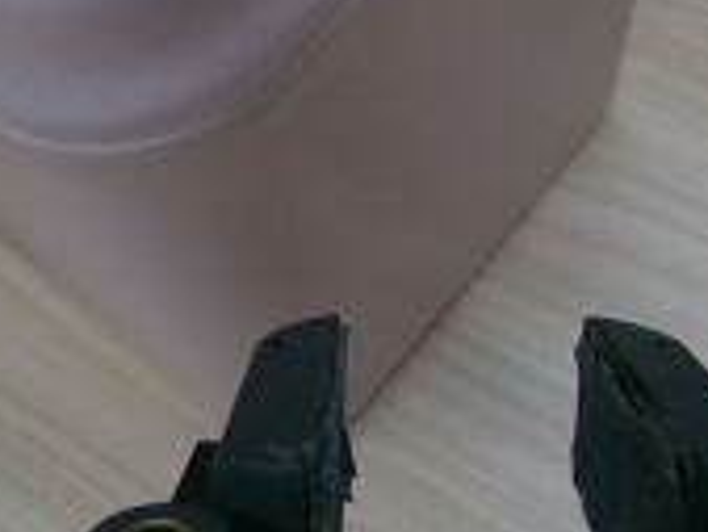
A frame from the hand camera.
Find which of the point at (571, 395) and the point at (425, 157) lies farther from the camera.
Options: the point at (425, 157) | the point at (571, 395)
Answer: the point at (571, 395)
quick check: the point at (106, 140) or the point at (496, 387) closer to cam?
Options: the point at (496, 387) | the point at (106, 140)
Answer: the point at (106, 140)
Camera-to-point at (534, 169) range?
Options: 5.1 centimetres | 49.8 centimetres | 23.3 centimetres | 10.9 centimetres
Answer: 23.3 centimetres
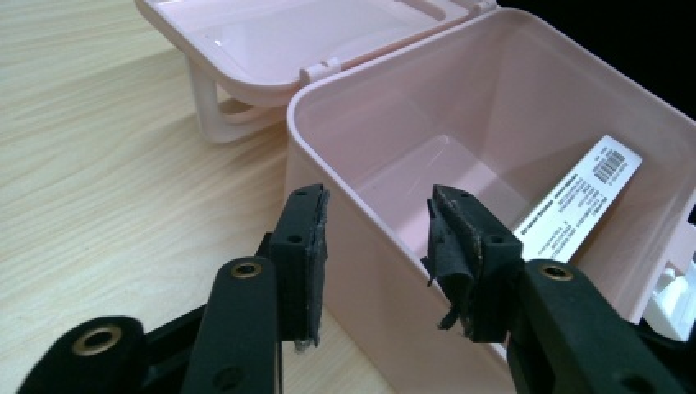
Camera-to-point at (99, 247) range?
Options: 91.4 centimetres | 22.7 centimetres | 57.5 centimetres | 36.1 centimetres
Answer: 22.7 centimetres
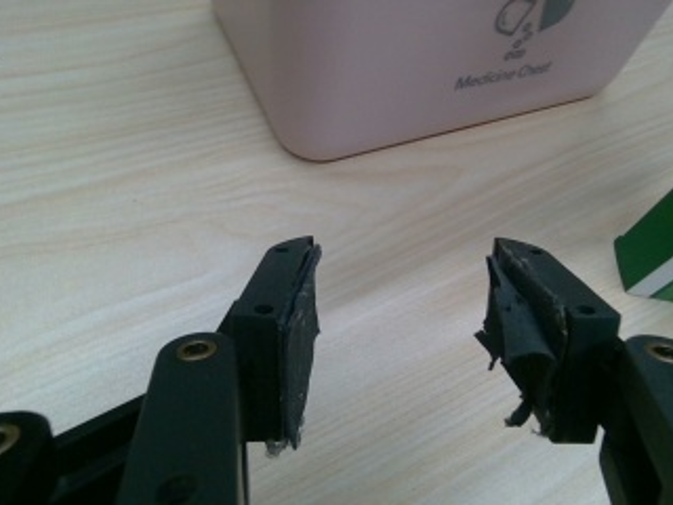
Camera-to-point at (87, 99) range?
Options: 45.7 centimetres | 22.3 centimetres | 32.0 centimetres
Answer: 22.3 centimetres
